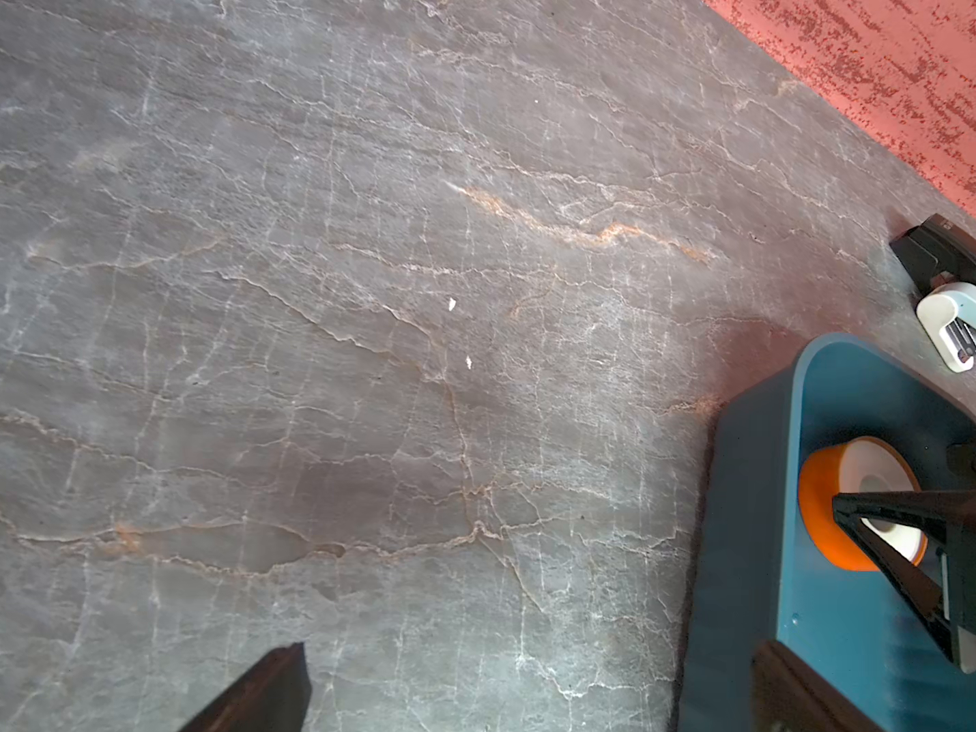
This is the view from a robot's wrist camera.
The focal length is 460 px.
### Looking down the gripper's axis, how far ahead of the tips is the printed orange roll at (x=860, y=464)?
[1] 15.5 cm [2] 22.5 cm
1

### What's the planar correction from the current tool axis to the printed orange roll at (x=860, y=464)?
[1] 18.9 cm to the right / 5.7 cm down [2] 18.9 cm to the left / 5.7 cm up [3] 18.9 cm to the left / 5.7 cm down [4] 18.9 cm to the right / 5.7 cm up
1

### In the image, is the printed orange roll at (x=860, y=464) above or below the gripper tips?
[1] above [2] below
1

